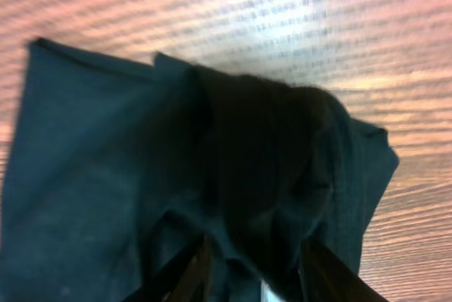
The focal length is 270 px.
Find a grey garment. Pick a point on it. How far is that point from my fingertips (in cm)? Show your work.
Where the fingertips would meet: pixel (254, 249), depth ≈ 9.5 cm
Grey garment: pixel (172, 151), depth ≈ 15.5 cm
Ahead = object depth - fingertip depth = 15.5 - 9.5 = 6.0 cm
Right of the fingertips ≈ -4.7 cm
Down from the fingertips ≈ -3.4 cm
Distance = √(ahead² + right² + down²) = √(6.0² + (-4.7)² + (-3.4)²) = 8.3 cm
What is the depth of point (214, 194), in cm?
15.4
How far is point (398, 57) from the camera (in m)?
0.158
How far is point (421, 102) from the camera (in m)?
0.164
